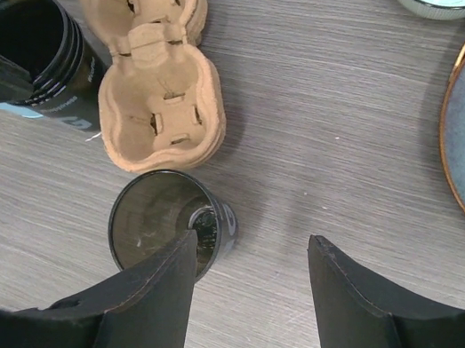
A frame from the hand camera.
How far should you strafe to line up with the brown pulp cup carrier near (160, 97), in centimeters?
left by 9.1 centimeters
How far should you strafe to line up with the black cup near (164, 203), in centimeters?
left by 7.9 centimeters
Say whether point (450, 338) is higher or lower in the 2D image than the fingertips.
lower
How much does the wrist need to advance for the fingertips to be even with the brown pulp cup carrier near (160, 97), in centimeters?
20.7 centimeters
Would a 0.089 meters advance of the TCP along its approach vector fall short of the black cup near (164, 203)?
yes
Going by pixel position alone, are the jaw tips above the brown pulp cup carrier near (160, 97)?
no
